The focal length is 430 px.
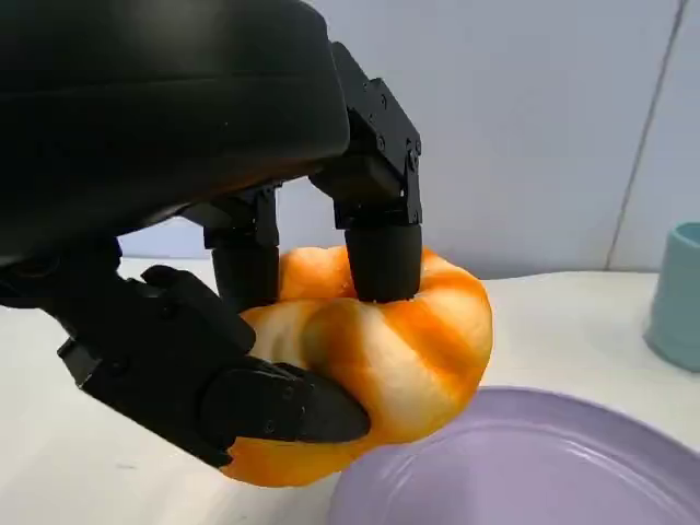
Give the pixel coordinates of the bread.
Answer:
[393,351]

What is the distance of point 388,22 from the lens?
14.27 inches

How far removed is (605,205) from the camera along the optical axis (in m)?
0.418

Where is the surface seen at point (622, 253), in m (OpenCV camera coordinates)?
(0.275, -0.011, 0.440)

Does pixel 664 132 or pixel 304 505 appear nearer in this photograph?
pixel 304 505

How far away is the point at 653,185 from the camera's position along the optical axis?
1.326 feet

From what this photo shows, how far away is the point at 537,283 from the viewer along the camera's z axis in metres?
0.429

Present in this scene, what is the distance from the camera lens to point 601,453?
233mm

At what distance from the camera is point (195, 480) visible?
0.788ft

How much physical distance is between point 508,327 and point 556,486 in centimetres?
15.7

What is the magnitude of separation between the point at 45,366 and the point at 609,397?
1.359 feet

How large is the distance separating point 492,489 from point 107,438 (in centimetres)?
23.1

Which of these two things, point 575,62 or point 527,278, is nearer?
point 575,62

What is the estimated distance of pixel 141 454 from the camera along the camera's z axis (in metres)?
0.256

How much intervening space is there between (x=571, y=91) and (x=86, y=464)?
0.456 metres

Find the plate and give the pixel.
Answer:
[537,470]

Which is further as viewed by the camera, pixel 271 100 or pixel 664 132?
pixel 664 132

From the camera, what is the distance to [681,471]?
0.211 metres

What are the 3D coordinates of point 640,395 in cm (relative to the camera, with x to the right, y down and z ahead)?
(19.3, 8.9, 28.9)
